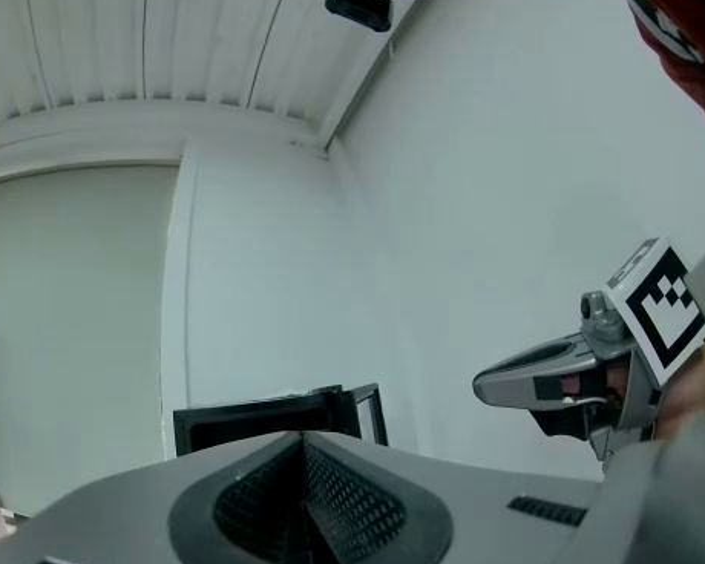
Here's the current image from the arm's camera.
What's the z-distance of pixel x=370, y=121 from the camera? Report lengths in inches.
64.3 inches from the camera.
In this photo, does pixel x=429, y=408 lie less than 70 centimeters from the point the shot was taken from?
no
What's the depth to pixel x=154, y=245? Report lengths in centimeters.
Roughly 100.8 centimeters.
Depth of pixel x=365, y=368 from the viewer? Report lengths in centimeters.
118.4 centimeters.
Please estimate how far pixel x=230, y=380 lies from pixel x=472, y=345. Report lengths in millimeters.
They're about 1041 millimeters apart.
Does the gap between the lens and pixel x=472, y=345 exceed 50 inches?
no
